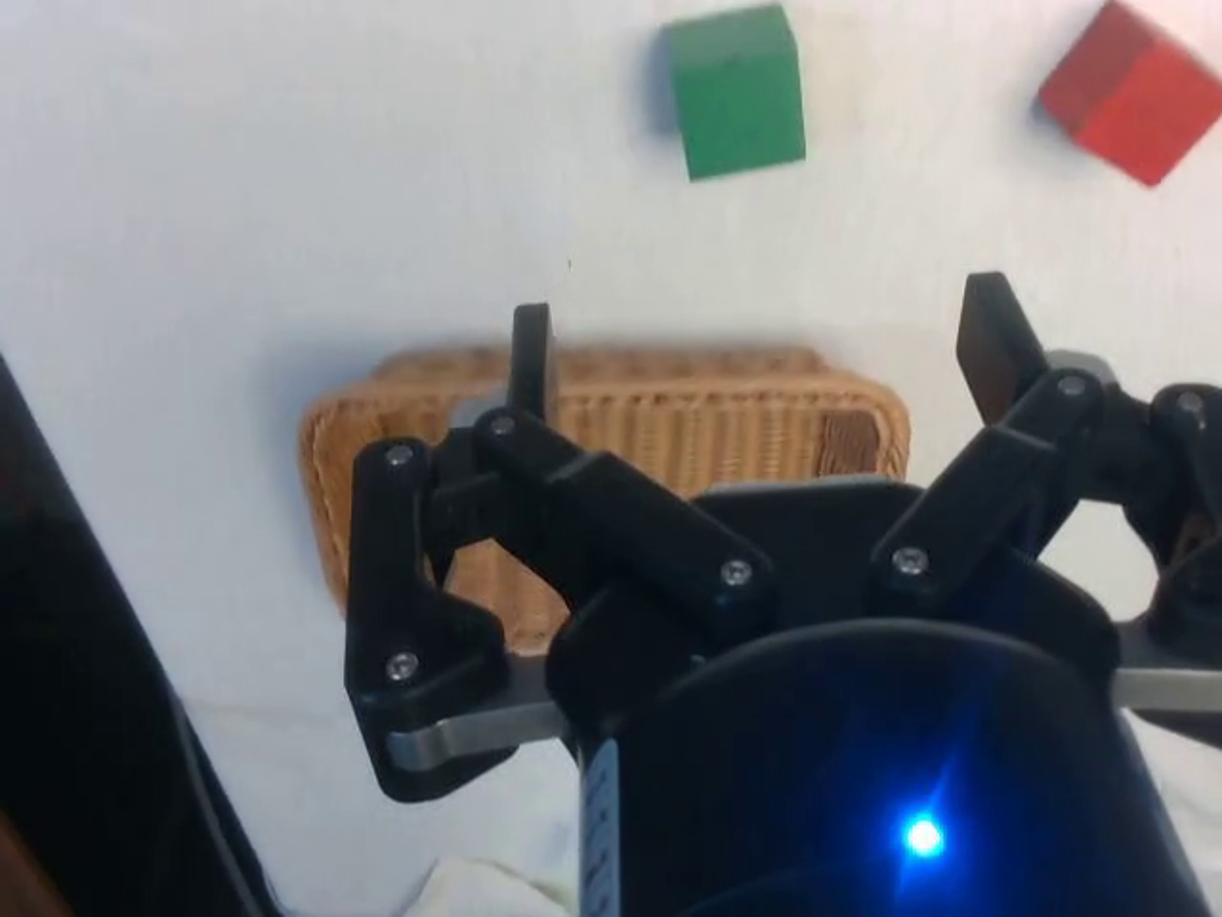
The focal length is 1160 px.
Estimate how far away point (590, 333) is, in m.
0.598
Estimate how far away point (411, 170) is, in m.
0.538
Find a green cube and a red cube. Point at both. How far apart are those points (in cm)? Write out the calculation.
Green cube: at (737, 92), depth ≈ 47.1 cm
Red cube: at (1138, 92), depth ≈ 47.3 cm
Gap across the image ≈ 16.2 cm
Depth gap = 47.3 − 47.1 = 0.2 cm
Distance = √(gap across the image² + depth gap²) = √(16.2² + 0.2²) = 16.2 cm
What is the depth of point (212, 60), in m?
0.504
